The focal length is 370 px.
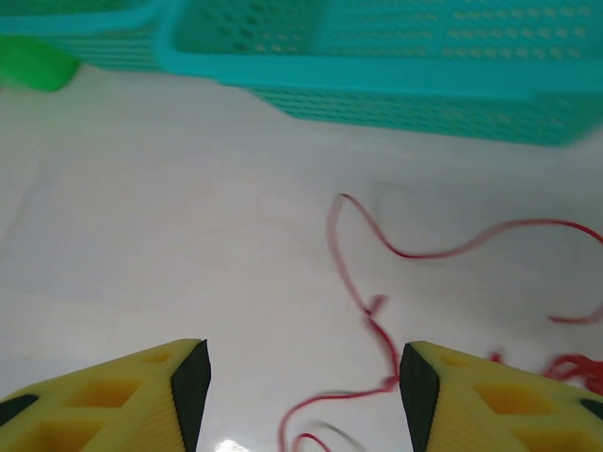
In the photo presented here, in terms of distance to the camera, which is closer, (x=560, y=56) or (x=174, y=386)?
(x=174, y=386)

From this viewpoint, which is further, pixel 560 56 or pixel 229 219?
pixel 229 219

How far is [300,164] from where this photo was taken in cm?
27.2

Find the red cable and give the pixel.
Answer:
(368,312)

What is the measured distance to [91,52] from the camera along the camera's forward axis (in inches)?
13.37

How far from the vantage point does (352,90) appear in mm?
150

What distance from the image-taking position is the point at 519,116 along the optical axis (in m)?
0.171

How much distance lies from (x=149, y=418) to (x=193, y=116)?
313 mm

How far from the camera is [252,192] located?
0.923 feet

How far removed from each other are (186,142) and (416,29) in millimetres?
207

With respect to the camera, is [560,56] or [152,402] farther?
[560,56]

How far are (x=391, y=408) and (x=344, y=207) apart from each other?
0.122 metres

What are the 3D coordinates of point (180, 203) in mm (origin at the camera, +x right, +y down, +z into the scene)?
(-100, -19, 309)

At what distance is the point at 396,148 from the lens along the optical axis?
9.62 inches

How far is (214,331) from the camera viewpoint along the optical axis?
258 millimetres

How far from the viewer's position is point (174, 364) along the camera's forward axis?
2.97 inches

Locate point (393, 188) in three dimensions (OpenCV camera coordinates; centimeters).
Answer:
(6.0, -2.4, 23.7)

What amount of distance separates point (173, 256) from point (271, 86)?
0.575 feet
